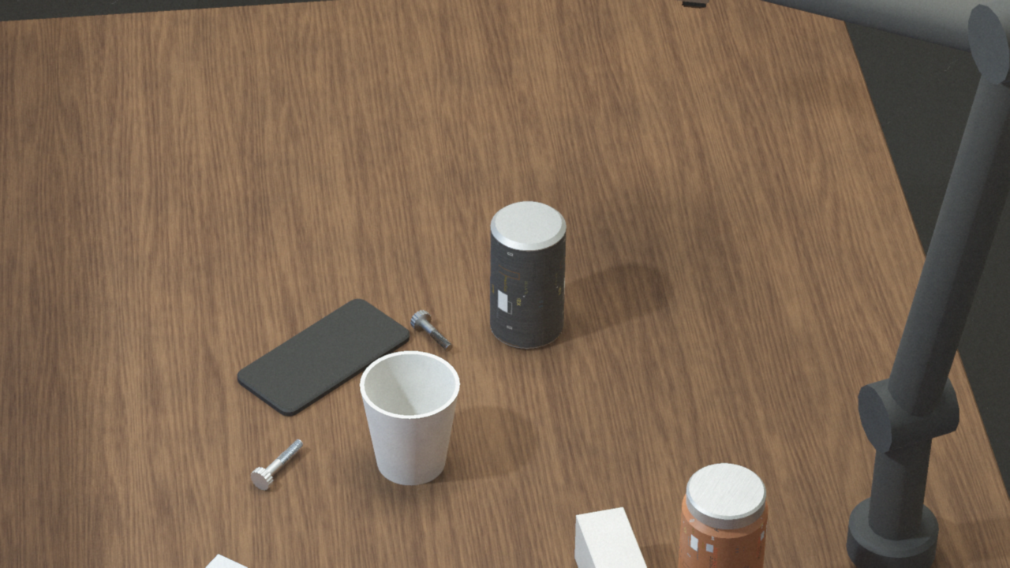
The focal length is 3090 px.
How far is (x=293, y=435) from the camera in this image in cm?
266.0

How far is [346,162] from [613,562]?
62.8 centimetres

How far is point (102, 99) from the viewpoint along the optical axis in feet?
9.912

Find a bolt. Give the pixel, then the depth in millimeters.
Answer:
(424, 323), 2752 millimeters

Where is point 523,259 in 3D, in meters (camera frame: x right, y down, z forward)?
(0.016, -0.022, 2.674)

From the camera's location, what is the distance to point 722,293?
280.7 cm

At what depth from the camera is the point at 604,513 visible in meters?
2.519

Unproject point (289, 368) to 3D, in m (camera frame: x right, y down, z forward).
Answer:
(-0.189, 0.074, 2.713)

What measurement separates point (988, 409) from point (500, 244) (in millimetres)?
1300

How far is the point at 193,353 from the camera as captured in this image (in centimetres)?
273.9

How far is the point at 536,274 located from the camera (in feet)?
8.813

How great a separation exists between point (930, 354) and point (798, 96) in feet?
2.334

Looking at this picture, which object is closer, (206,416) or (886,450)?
(886,450)

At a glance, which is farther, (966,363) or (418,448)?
(966,363)

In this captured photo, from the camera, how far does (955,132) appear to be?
4.238m

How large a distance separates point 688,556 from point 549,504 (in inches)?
7.73

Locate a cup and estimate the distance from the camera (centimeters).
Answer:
(410, 414), 264.1 centimeters

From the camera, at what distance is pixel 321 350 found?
8.960 feet
